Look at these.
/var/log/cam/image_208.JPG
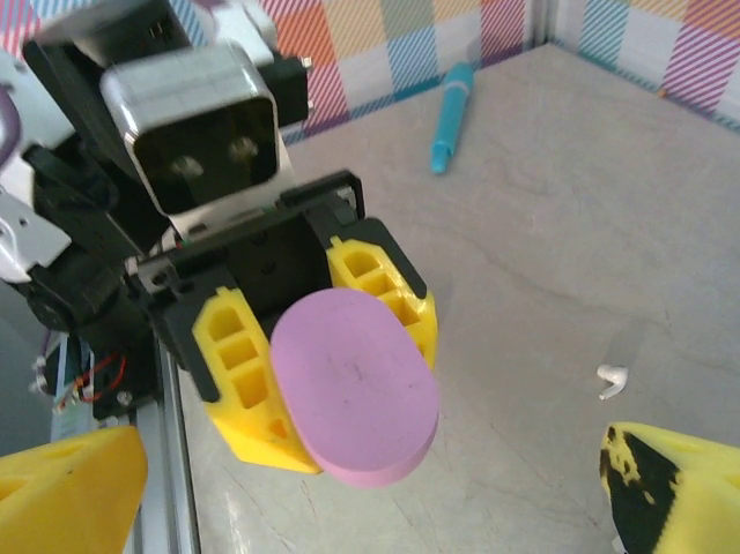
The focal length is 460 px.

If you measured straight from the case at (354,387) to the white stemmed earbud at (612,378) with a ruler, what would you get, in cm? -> 32.9
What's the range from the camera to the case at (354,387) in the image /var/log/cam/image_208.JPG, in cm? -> 12.4
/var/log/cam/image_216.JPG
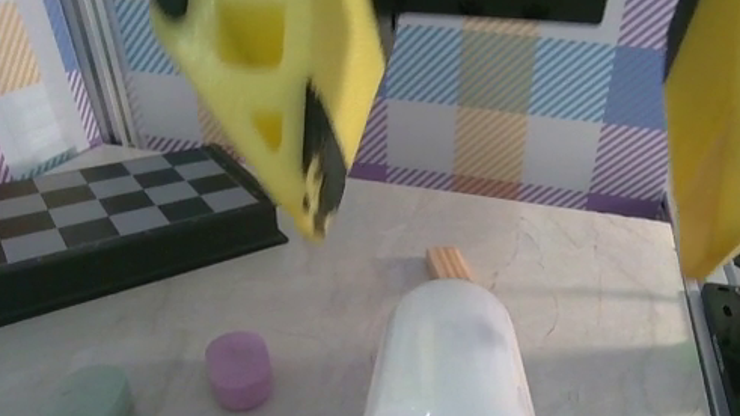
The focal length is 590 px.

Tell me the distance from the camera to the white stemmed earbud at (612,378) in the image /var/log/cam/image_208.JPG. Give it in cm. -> 37.3
